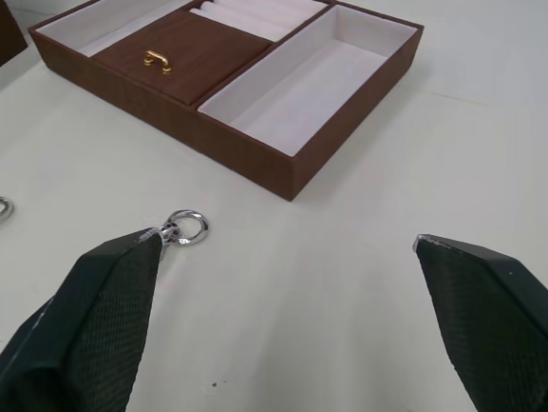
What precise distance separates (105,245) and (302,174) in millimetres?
111

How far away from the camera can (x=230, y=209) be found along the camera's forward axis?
18.0 centimetres

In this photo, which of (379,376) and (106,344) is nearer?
(106,344)

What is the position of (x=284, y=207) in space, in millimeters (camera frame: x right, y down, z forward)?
(5, 1, 181)

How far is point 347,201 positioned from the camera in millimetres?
183

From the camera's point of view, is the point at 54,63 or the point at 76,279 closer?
the point at 76,279

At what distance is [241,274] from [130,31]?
218mm

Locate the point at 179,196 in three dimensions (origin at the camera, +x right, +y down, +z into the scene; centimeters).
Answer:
(-4.8, -0.5, 18.5)

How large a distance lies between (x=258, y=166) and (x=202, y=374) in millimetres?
95

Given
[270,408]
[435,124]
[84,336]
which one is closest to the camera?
[84,336]

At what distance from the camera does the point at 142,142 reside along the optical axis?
0.21 m

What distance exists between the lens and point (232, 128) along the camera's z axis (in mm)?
176

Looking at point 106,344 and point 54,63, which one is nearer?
point 106,344

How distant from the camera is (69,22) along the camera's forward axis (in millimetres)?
249

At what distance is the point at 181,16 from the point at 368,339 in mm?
226

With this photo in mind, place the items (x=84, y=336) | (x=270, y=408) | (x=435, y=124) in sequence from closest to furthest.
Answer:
1. (x=84, y=336)
2. (x=270, y=408)
3. (x=435, y=124)

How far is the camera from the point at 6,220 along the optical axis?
0.17 meters

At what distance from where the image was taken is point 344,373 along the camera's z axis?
131 millimetres

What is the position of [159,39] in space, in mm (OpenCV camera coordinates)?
(-70, -101, 224)

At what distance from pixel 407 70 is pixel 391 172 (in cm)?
9.9

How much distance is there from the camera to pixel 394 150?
20.6 cm

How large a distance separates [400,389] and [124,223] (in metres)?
0.14

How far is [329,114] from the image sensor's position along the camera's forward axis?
22.5cm
